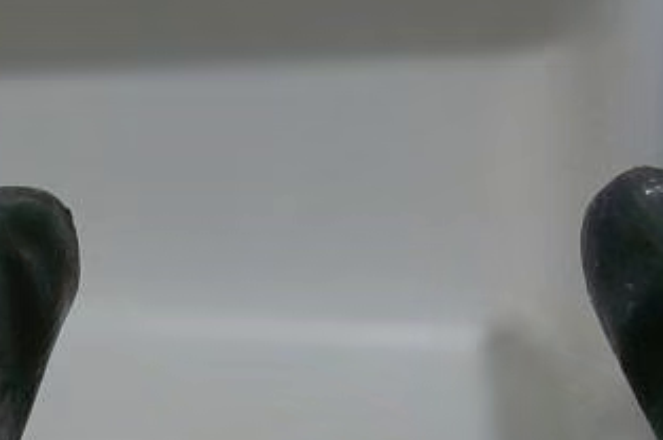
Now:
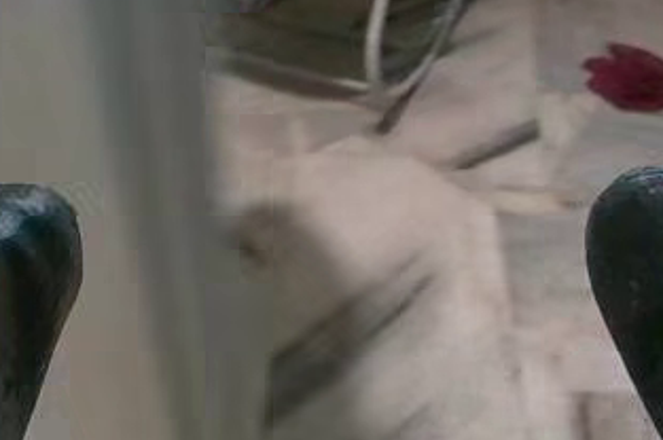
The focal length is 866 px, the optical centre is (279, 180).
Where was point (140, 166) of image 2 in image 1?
hidden
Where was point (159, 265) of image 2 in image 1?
hidden
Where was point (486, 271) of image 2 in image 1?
out of view
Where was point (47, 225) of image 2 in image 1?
on the gripper
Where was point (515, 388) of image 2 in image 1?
out of view
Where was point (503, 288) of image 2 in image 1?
out of view
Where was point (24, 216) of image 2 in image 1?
on the gripper
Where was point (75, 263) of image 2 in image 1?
on the gripper
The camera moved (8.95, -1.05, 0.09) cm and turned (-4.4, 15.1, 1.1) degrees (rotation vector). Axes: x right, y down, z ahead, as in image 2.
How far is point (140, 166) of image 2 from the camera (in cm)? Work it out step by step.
Same point in image 1: hidden, so can't triangulate
Estimated depth ≈ 28.6 cm
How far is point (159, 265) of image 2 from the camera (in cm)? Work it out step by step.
Same point in image 1: hidden, so can't triangulate
Estimated depth ≈ 31.0 cm
